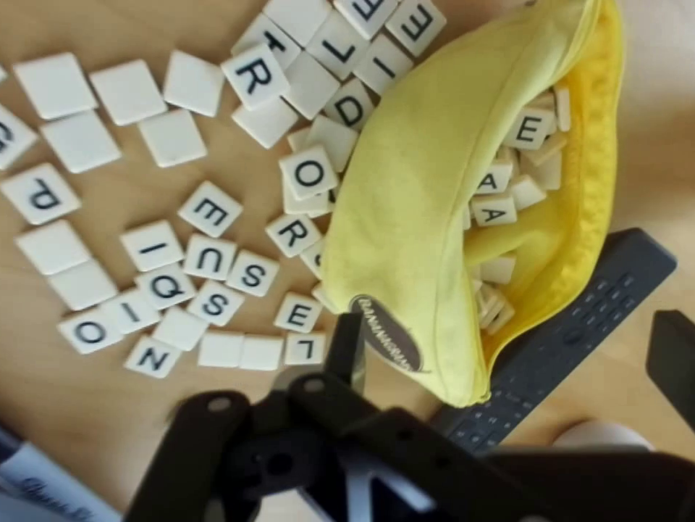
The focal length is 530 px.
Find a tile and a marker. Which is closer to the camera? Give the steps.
Tile: pixel (35, 189), depth ≈ 19.5 cm
Marker: pixel (6, 455), depth ≈ 23.8 cm
Compare the depths: 19.5 < 23.8
Answer: tile
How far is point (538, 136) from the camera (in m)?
0.223
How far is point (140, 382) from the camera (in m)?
0.250
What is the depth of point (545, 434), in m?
0.356
